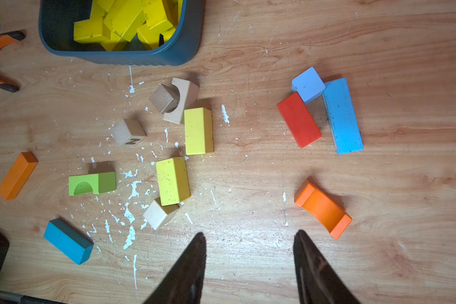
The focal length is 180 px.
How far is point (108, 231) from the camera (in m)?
0.308
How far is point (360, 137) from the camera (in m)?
0.220
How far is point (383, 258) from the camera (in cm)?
22.2
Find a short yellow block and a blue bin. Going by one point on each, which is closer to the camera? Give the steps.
Short yellow block: pixel (198, 117), depth ≈ 25.1 cm
Blue bin: pixel (66, 2), depth ≈ 30.0 cm
Compare the depths: 25.1 < 30.0
Closer to the camera: short yellow block
